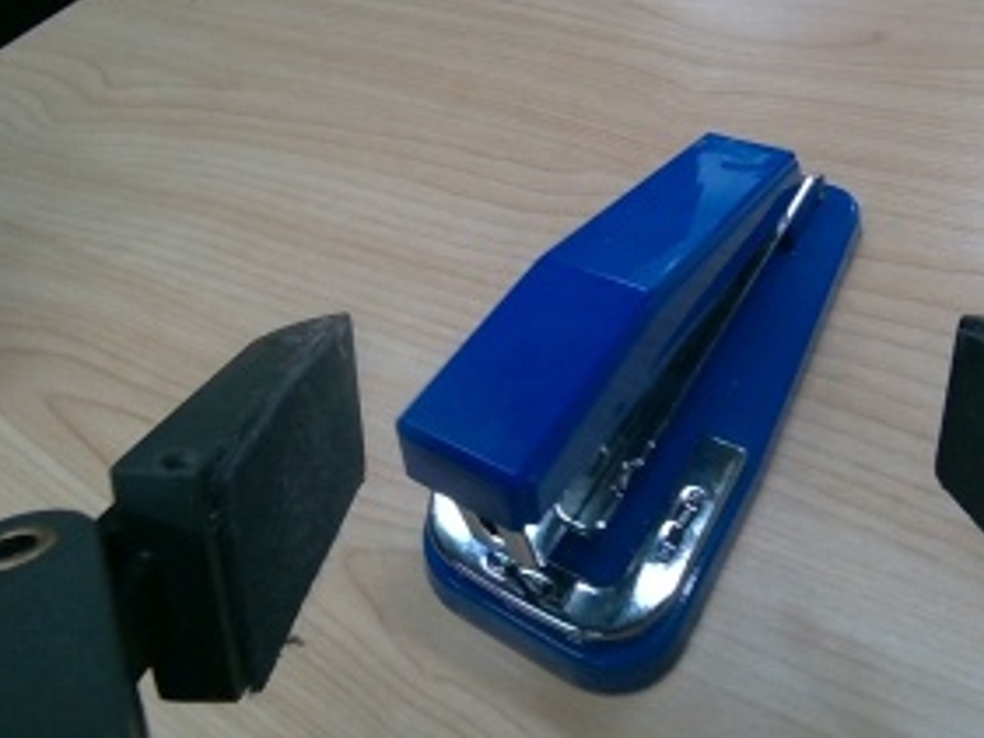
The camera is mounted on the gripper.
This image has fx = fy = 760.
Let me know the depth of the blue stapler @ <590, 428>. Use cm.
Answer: 11.8 cm
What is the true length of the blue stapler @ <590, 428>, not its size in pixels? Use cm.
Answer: 11.4 cm
